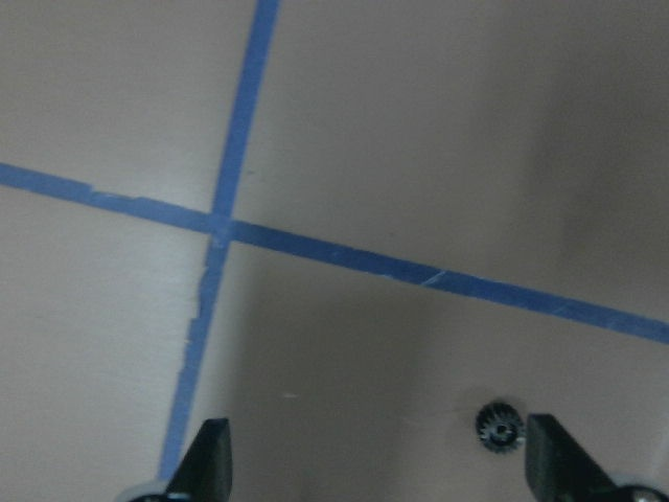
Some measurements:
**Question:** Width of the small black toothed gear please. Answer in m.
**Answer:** 0.022 m

